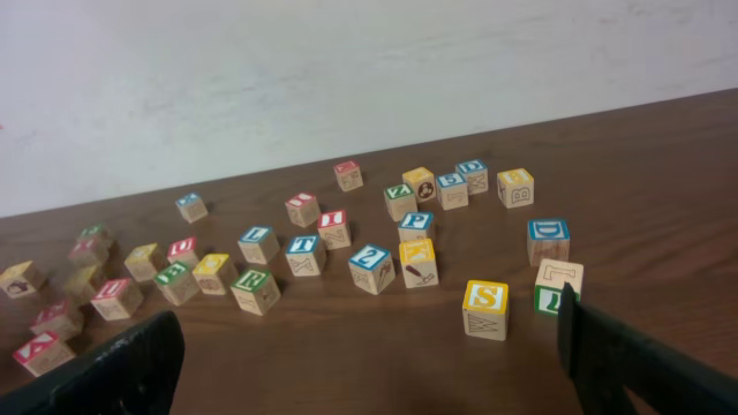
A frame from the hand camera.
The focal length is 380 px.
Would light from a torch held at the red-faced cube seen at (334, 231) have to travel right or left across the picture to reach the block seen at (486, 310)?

right

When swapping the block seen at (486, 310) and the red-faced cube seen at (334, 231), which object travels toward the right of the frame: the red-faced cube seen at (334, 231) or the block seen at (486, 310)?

the red-faced cube

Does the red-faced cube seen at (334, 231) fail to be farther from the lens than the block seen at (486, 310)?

no

